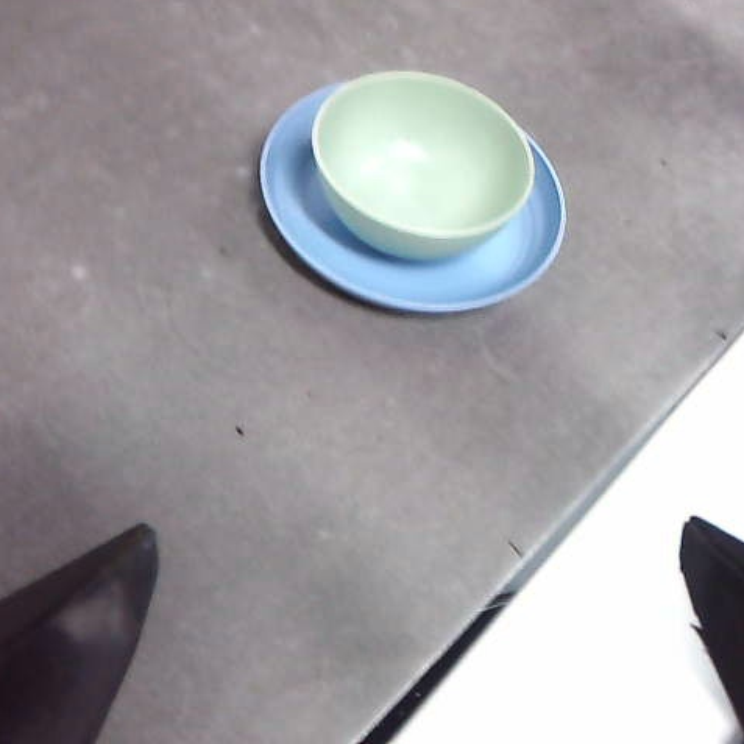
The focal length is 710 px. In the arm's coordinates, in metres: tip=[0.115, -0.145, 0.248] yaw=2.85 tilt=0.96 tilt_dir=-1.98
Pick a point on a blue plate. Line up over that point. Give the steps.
Blue plate: pixel (481, 276)
Going straight down, the gripper lands at: (339, 727)
Gap right in the picture ~ 0.074 m
Gap up in the picture ~ 0.259 m
Picture right, in the arm's axes = (cos(yaw), sin(yaw)) = (cos(2.85), sin(2.85)) = (-0.958, 0.287)
Picture up, in the arm's axes = (-sin(yaw), cos(yaw)) = (-0.287, -0.958)
Move = gap right * picture right + gap up * picture up = 0.074 * (-0.958, 0.287) + 0.259 * (-0.287, -0.958) = (-0.145, -0.227) m
New position = tip + move = (0.115, -0.145) + (-0.145, -0.227) = (-0.030, -0.372) m
Distance to move = sqrt((-0.145)**2 + (-0.227)**2) = 0.269 m
Lined up before the move (within 0.02 m)? 0.269 >= 0.02, so no
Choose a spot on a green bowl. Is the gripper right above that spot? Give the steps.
Green bowl: pixel (426, 166)
Going straight down, the gripper lands at: (339, 727)
Gap right in the picture ~ 0.037 m
Gap up in the picture ~ 0.352 m
Picture right, in the arm's axes = (cos(yaw), sin(yaw)) = (cos(2.85), sin(2.85)) = (-0.958, 0.287)
Picture up, in the arm's axes = (-sin(yaw), cos(yaw)) = (-0.287, -0.958)
Move = gap right * picture right + gap up * picture up = 0.037 * (-0.958, 0.287) + 0.352 * (-0.287, -0.958) = (-0.136, -0.327) m
New position = tip + move = (0.115, -0.145) + (-0.136, -0.327) = (-0.021, -0.472) m
Distance to move = sqrt((-0.136)**2 + (-0.327)**2) = 0.354 m
Lined up (within 0.02 m)? 0.354 >= 0.02, so no
